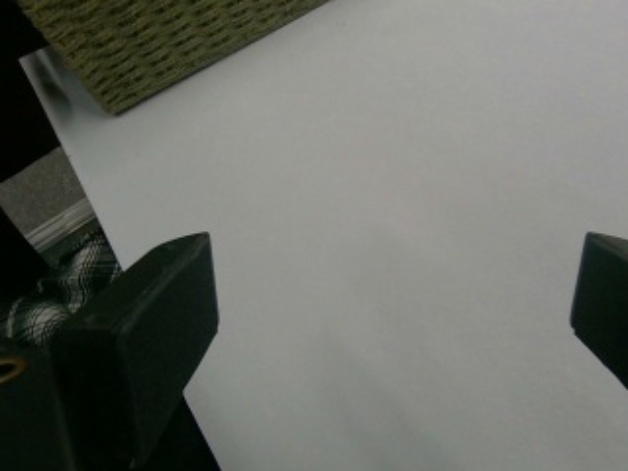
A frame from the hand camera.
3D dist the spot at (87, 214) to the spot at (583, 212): 1269mm
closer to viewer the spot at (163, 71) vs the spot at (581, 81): the spot at (581, 81)
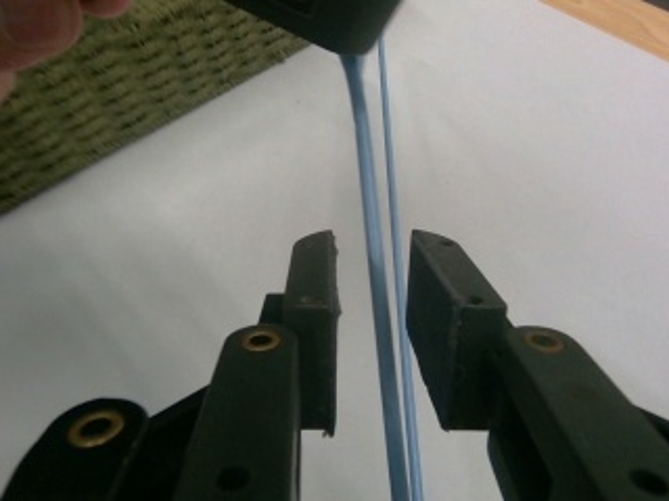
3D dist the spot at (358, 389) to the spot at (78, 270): 177mm
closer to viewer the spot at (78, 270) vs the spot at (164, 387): the spot at (164, 387)
